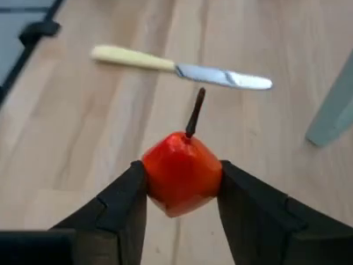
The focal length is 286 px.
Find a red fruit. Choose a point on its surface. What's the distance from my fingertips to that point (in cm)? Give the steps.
Where the fingertips would meet: pixel (179, 172), depth ≈ 10.9 cm
Red fruit: pixel (182, 174), depth ≈ 9.2 cm
Ahead = object depth - fingertip depth = 9.2 - 10.9 = -1.7 cm
Right of the fingertips ≈ -0.1 cm
Down from the fingertips ≈ -0.2 cm
Total distance = sqrt(ahead^2 + right^2 + down^2) = sqrt((-1.7)^2 + (-0.1)^2 + (-0.2)^2) = 1.7 cm
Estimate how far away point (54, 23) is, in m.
0.413
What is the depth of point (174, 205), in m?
0.097
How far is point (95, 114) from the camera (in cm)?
31.2
